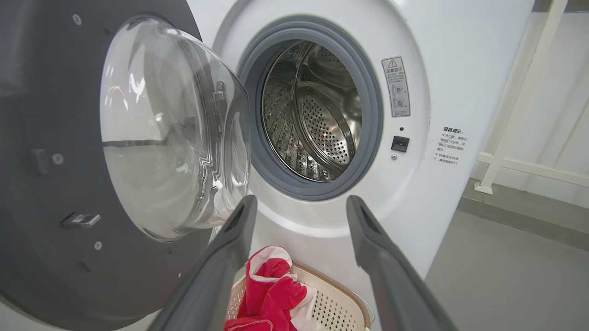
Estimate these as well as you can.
the washing machine near (436,55) distance to camera:
26.0 cm
depth gap the white railing near (519,113) vs the red clothes near (272,293):
35.2 cm
depth to the point at (124,309):
20.2 cm
deeper object, the point at (252,15) vs the cream basket near (335,304):
The cream basket near (335,304)
the point at (232,18) distance from lens:
42.5 cm
range the cream basket near (335,304) to the washing machine near (436,55):
47.6 cm
